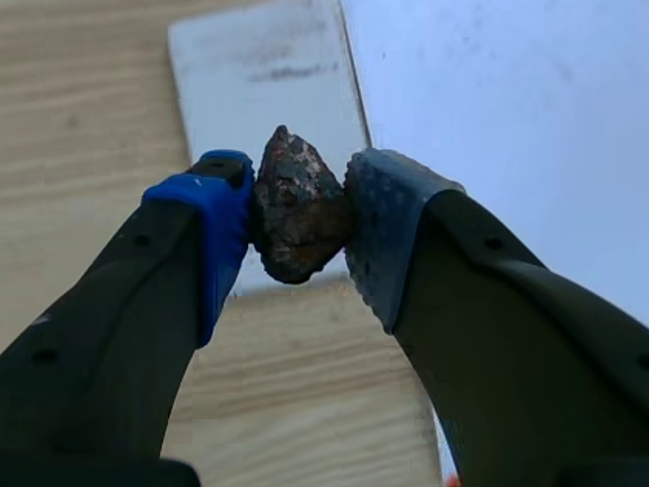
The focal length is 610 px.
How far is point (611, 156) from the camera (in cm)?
22.0
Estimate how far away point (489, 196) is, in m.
0.218
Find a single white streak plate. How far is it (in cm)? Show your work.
Pixel: (265, 97)
Edges: (181, 115), (352, 80)
Apparent size = sqrt((352 - 181)^2 + (115 - 80)^2) = 175 px
Real size: about 6.1 cm
Depth = focal length * real size / apparent size = 610 * 6.1 / 175 = 21.3 cm
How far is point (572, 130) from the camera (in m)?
0.221
